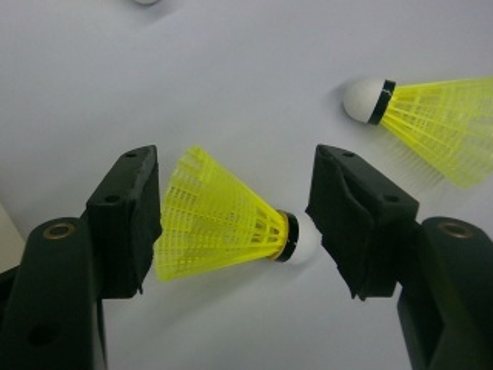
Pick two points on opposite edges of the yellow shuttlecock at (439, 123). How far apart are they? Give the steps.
True size: about 4.9 cm
Edge pixels: (438, 83), (441, 172)
Size in the image = sqrt((441 - 438)^2 + (172 - 83)^2) = 89 px
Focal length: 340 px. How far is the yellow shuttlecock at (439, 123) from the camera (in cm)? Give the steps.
Depth = focal length * true size / size in the image = 340 * 4.9 / 89 = 18.7 cm
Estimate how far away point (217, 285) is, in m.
0.184
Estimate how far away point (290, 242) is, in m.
0.167
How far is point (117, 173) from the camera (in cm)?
9.2
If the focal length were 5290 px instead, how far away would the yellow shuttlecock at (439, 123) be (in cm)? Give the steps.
Depth = focal length * true size / size in the image = 5290 * 4.9 / 89 = 291.2 cm
